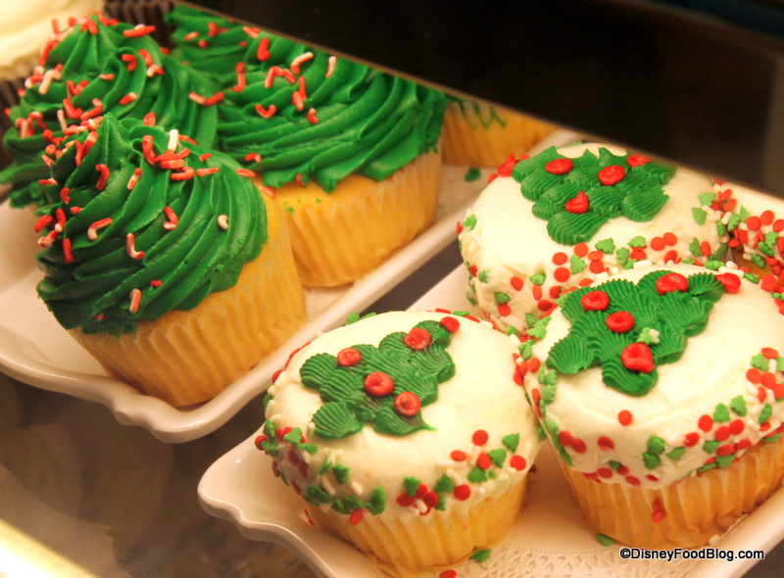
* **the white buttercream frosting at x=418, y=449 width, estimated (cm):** 7.1
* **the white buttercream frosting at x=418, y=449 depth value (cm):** 31.6
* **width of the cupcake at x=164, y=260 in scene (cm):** 7.3
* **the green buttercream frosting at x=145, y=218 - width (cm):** 7.2
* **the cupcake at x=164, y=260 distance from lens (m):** 0.368
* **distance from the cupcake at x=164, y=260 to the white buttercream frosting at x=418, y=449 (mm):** 106
